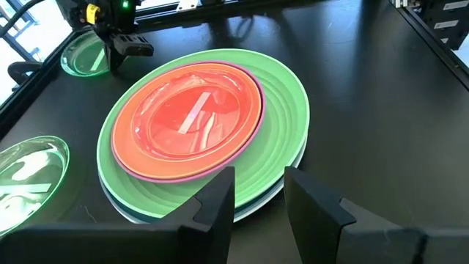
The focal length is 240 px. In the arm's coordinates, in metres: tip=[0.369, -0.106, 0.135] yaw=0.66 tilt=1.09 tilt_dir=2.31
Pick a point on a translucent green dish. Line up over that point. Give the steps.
Translucent green dish: at (34, 160)
Spot straight below the gripper: (273, 258)
Gap right in the image ≈ -0.337 m
Gap up in the image ≈ 0.145 m
Image right, in the arm's axes = (cos(yaw), sin(yaw)) = (cos(0.66), sin(0.66)) = (0.790, 0.613)
Image up, in the arm's axes = (-sin(yaw), cos(yaw)) = (-0.613, 0.790)
Move = gap right × image right + gap up × image up = -0.337 × (0.790, 0.613) + 0.145 × (-0.613, 0.790) = (-0.355, -0.092) m
Target = tip + move = (0.369, -0.106) + (-0.355, -0.092) = (0.014, -0.198) m
Length of the move = √((-0.355)² + (-0.092)²) = 0.367 m
Lined up to begin with (within 0.02 m)? 0.367 ≥ 0.02, so no
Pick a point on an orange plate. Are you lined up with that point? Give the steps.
Orange plate: at (187, 119)
Spot straight below the gripper: (273, 258)
Gap right in the image ≈ -0.092 m
Gap up in the image ≈ 0.160 m
Image right, in the arm's axes = (cos(yaw), sin(yaw)) = (cos(0.66), sin(0.66)) = (0.790, 0.613)
Image up, in the arm's axes = (-sin(yaw), cos(yaw)) = (-0.613, 0.790)
Move = gap right × image right + gap up × image up = -0.092 × (0.790, 0.613) + 0.160 × (-0.613, 0.790) = (-0.171, 0.070) m
Target = tip + move = (0.369, -0.106) + (-0.171, 0.070) = (0.198, -0.036) m
Length of the move = √((-0.171)² + 0.070²) = 0.185 m
Lined up (within 0.02 m)? 0.185 ≥ 0.02, so no
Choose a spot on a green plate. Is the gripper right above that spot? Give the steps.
Green plate: at (152, 198)
Spot straight below the gripper: (273, 258)
Gap right in the image ≈ -0.117 m
Gap up in the image ≈ 0.054 m
Image right, in the arm's axes = (cos(yaw), sin(yaw)) = (cos(0.66), sin(0.66)) = (0.790, 0.613)
Image up, in the arm's axes = (-sin(yaw), cos(yaw)) = (-0.613, 0.790)
Move = gap right × image right + gap up × image up = -0.117 × (0.790, 0.613) + 0.054 × (-0.613, 0.790) = (-0.126, -0.029) m
Target = tip + move = (0.369, -0.106) + (-0.126, -0.029) = (0.243, -0.135) m
Length of the move = √((-0.126)² + (-0.029)²) = 0.129 m
Lined up (within 0.02 m)? 0.129 ≥ 0.02, so no
